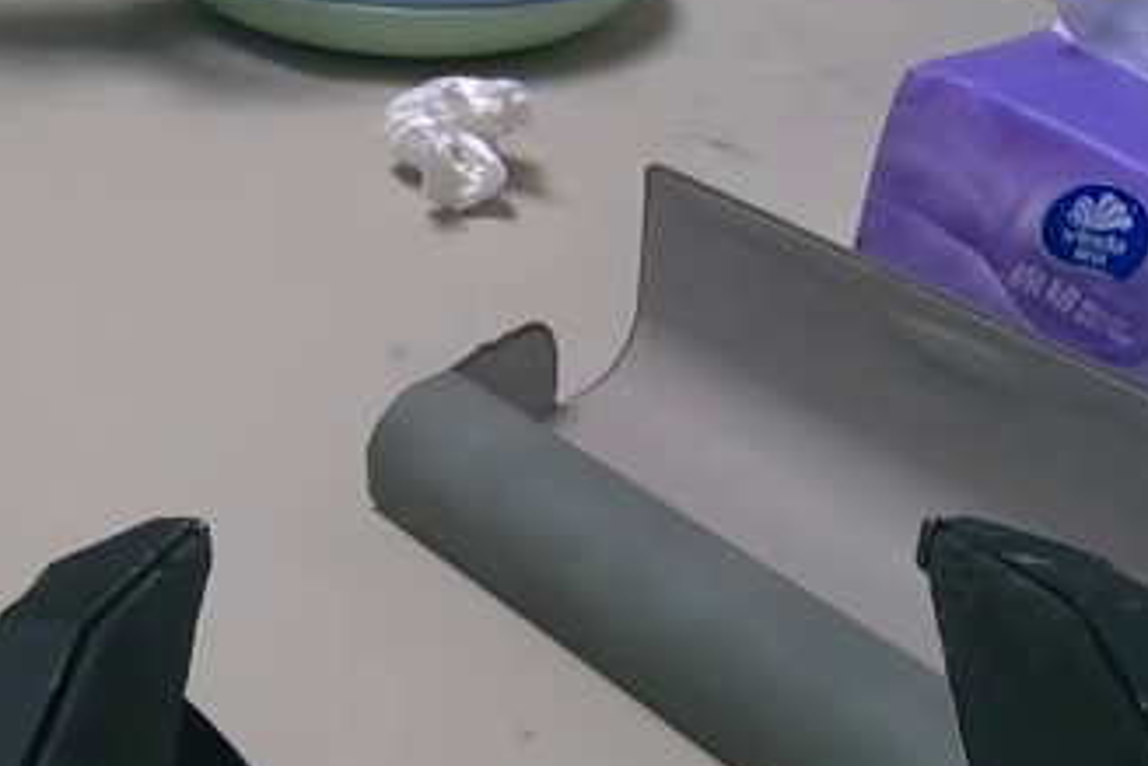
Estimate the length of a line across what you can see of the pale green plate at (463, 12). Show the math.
True size ≈ 13.9 cm
Edge pixels: (206, 3), (605, 18)
Size in the image = sqrt((605 - 206)^2 + (18 - 3)^2) = 399 px
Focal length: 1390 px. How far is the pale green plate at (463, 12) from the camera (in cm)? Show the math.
Distance = focal length * true size / size in the image = 1390 * 13.9 / 399 = 48.4 cm
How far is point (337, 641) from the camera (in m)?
0.250
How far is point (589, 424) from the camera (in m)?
0.308
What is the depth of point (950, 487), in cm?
27.7
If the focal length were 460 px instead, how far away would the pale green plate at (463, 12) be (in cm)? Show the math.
Distance = focal length * true size / size in the image = 460 * 13.9 / 399 = 16.0 cm
